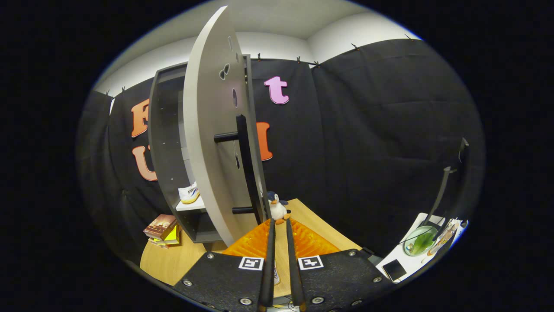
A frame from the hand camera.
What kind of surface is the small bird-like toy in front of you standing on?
A light wooden surface.
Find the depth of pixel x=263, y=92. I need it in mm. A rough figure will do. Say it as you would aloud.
eight hundred seven millimetres
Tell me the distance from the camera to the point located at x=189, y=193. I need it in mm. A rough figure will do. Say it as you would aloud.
four hundred twenty-one millimetres
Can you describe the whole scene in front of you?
I see a grey cabinet with its door open, standing by a wooden surface with a small white and orange bird-like toy on it. Black curtains hang behind, with large colourful letters on them. There is a stack of books on the left and a white surface with a green item on the right.
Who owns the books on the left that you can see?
I can't tell from the photo.
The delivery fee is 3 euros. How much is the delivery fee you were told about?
3 euros.
